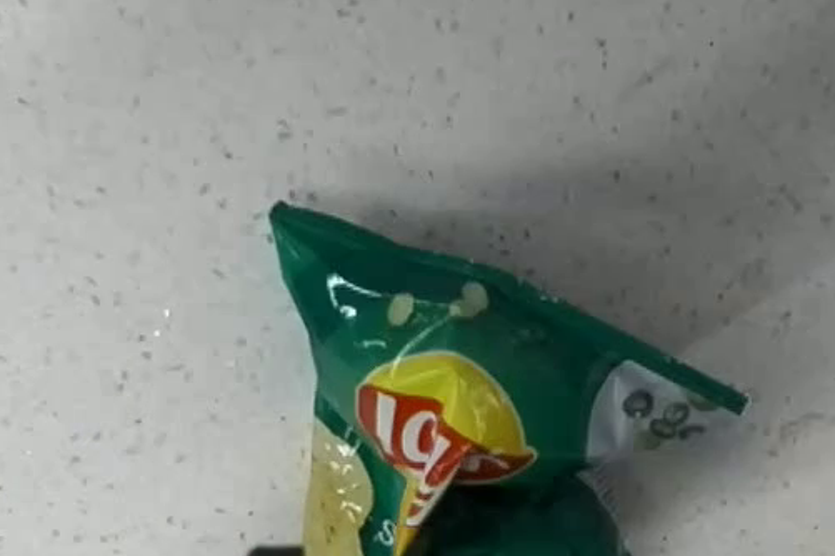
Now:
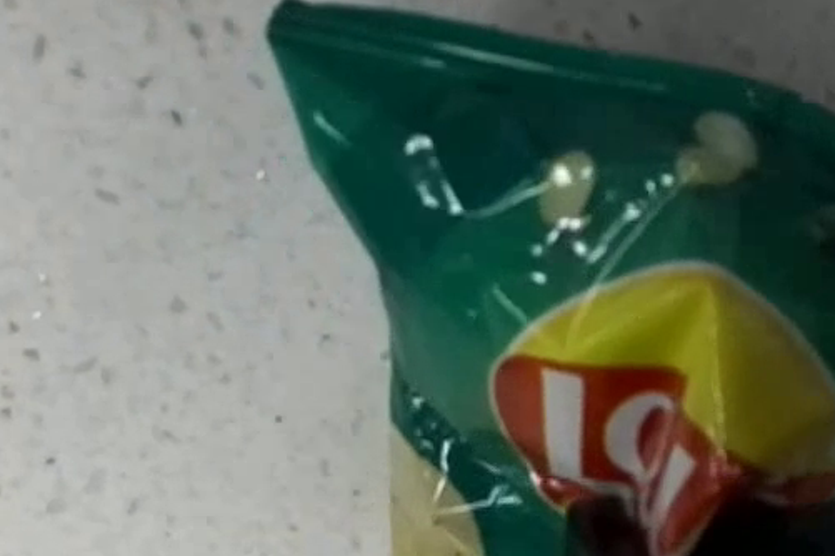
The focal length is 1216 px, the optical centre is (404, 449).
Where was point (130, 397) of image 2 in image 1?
[198, 390]
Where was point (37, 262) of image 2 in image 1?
[166, 303]
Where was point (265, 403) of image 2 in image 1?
[277, 407]
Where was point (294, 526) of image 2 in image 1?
[274, 486]
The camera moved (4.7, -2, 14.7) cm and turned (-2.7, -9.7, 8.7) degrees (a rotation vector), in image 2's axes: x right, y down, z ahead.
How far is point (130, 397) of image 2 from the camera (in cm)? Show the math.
Match in image 1: (198, 390)
Lens distortion: small
With the camera's turn undone = (198, 390) rotated by (2.7, 9.7, -8.7) degrees = (394, 350)
Disparity in x = 394 - 130 = 264 px
Pixels from centre = 394 - 404 = -10 px
Depth = (focal length × move right - pixels from centre × move ahead) / disparity = (1216 × 4.7 - (-10) × 14.7) / 264 = (5715.2 - (-147)) / 264 = 5862.2 / 264 = 22.2 cm
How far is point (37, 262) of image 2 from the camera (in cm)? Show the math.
Match in image 1: (166, 303)
Lens distortion: small
With the camera's turn undone = (166, 303) rotated by (2.7, 9.7, -8.7) degrees = (350, 270)
Disparity in x = 350 - 37 = 313 px
Pixels from centre = 350 - 404 = -54 px
Depth = (focal length × move right - pixels from centre × move ahead) / disparity = (1216 × 4.7 - (-54) × 14.7) / 313 = (5715.2 - (-793.8)) / 313 = 6509 / 313 = 20.8 cm
